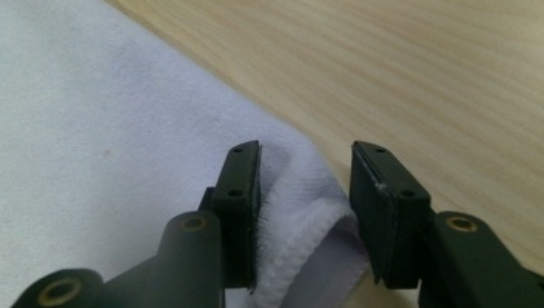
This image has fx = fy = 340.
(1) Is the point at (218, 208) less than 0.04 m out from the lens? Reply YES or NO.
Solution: NO
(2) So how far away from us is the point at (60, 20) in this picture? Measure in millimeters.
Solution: Its depth is about 163 mm.
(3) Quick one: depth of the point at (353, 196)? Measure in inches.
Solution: It's roughly 3.6 in from the lens.
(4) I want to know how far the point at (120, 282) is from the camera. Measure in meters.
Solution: The point at (120, 282) sits about 0.061 m away.
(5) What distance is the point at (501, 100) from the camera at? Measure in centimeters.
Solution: 12.0 cm, roughly.
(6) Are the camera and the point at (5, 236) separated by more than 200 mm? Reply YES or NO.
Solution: NO
